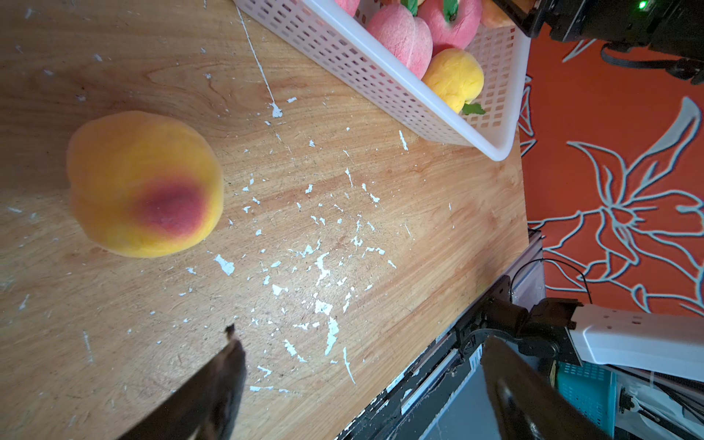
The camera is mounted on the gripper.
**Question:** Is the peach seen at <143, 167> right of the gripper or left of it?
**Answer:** Left!

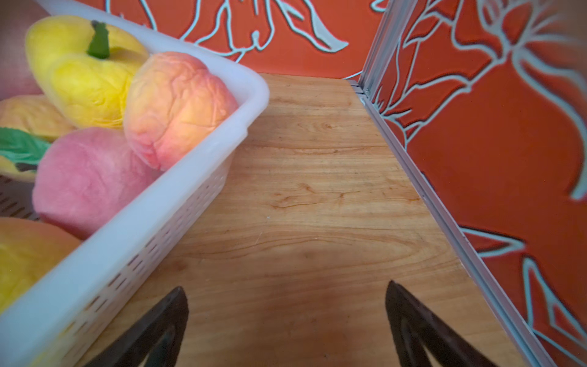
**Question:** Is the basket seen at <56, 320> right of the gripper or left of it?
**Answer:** Left!

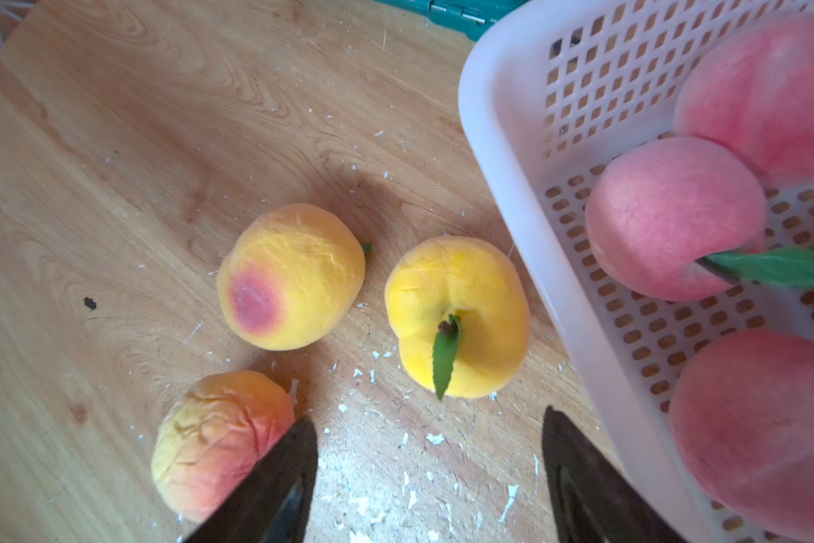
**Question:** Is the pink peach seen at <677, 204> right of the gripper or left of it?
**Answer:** Right!

